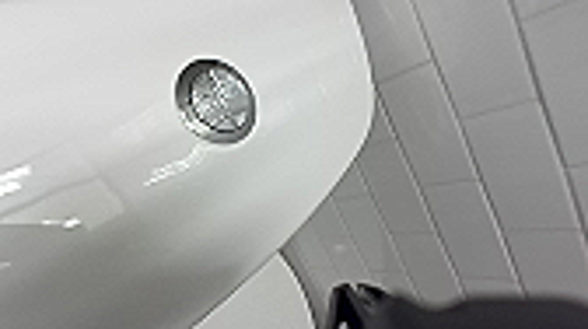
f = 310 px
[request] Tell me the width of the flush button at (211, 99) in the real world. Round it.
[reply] Probably around 5 cm.
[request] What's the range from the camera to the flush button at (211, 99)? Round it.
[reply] Roughly 20 cm.
